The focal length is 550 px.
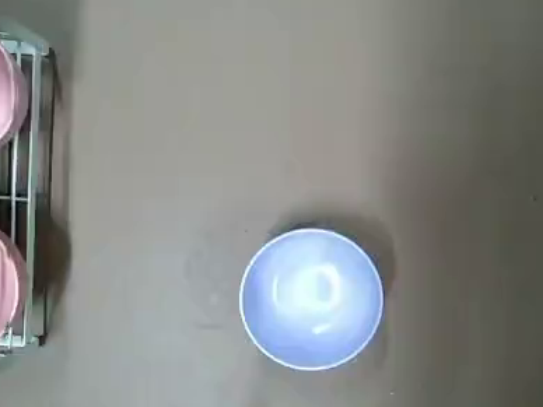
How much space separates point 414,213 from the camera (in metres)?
0.559

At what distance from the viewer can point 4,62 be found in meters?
0.530

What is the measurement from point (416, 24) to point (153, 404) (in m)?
0.488

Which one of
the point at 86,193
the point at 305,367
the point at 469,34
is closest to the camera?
the point at 305,367

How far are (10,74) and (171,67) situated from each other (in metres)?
0.146

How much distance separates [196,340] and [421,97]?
349 millimetres

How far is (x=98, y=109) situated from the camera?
59.2 cm

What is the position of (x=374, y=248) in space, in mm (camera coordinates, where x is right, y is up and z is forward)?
(109, -47, 563)

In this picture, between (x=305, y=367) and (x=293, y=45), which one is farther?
(x=293, y=45)

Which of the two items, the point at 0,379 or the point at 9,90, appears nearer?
the point at 9,90

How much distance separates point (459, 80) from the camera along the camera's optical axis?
0.556m

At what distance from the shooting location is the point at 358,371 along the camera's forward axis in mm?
564

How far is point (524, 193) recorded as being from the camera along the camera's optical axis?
0.548 metres

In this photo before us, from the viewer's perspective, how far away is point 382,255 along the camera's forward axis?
56.2 cm

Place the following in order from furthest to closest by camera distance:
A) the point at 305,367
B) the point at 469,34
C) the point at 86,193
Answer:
the point at 86,193
the point at 469,34
the point at 305,367

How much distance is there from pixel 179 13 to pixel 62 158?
0.193m

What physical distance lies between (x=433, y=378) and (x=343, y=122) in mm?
289

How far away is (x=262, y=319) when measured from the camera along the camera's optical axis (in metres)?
0.544

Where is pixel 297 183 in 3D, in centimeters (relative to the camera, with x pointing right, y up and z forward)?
(2.8, 2.0, 57.2)

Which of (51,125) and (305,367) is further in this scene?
(51,125)

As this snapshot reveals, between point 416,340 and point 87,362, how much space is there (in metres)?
0.352

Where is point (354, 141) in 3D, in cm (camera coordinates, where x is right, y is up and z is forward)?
(8.8, 6.3, 56.6)

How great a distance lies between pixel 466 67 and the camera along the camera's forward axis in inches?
21.86
